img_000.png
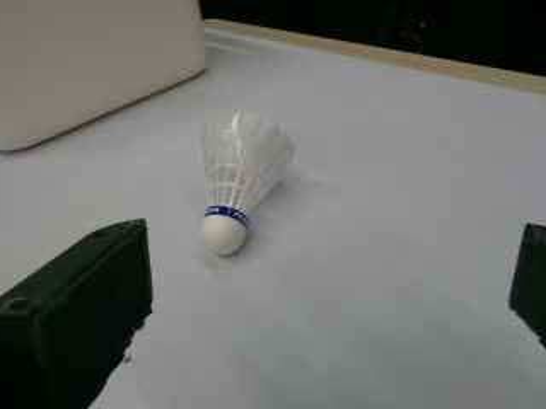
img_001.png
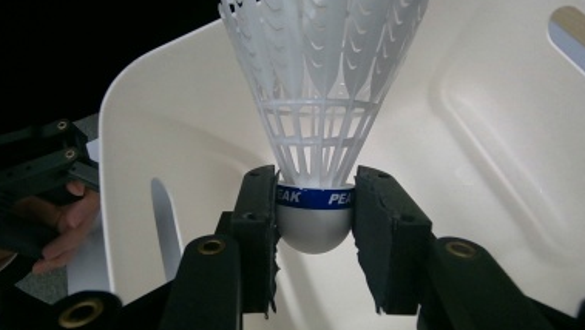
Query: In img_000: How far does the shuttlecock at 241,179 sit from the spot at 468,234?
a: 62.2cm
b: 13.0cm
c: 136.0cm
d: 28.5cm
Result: b
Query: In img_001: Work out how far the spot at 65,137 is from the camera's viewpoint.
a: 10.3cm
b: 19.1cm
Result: b
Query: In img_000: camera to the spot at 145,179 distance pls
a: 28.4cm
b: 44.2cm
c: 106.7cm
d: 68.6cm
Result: a
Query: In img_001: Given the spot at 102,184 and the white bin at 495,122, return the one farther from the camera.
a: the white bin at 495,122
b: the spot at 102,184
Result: a
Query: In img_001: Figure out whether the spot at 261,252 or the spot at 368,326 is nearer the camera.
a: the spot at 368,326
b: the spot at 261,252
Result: b
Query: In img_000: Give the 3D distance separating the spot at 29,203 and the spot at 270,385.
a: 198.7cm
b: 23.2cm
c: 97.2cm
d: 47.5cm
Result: b
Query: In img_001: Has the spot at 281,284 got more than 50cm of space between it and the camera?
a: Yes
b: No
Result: b
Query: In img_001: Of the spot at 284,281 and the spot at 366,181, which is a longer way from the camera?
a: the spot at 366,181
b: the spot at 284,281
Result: b
